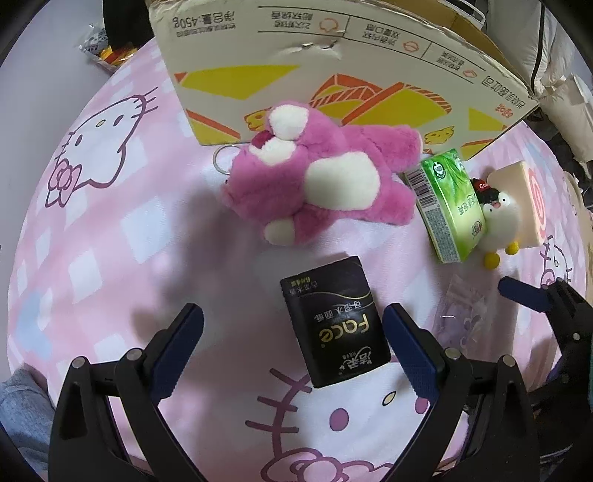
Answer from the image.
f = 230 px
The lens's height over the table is 5.3 in.
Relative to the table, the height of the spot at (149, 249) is 0.0 in.
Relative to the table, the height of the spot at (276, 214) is 0.9 in.
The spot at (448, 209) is 1.1 in above the table.
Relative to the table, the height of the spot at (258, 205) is 1.2 in.
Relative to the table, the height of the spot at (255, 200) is 1.2 in.
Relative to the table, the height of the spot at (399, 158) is 1.6 in.
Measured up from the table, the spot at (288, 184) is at 1.3 in.
